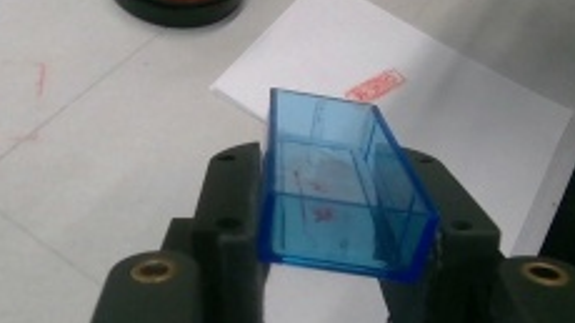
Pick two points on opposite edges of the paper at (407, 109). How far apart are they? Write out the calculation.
Physical size ~ 15.0 cm
Edges: (265, 31), (539, 182)
Size in pixels = sqrt((539 - 265)**2 + (182 - 31)**2) = 313 px
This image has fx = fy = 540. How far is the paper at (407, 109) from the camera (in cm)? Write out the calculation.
Depth = focal length * physical size / size in pixels = 540 * 15.0 / 313 = 25.9 cm
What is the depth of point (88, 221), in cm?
20.4
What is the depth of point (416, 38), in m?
0.286
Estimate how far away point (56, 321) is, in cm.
18.3
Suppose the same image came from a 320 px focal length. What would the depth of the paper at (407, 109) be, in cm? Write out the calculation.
Depth = focal length * physical size / size in pixels = 320 * 15.0 / 313 = 15.3 cm
